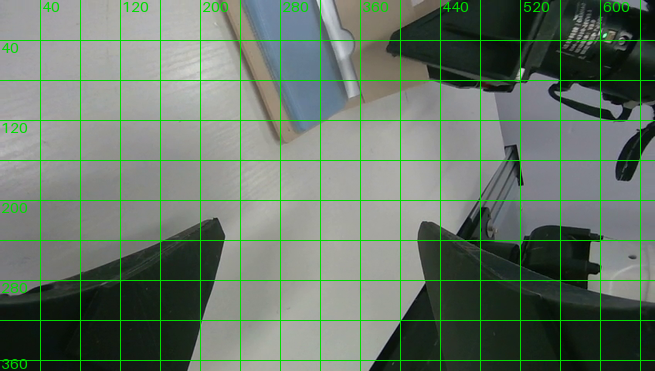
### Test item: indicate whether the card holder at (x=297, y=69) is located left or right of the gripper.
left

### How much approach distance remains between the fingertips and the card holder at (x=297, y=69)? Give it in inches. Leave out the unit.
5.7

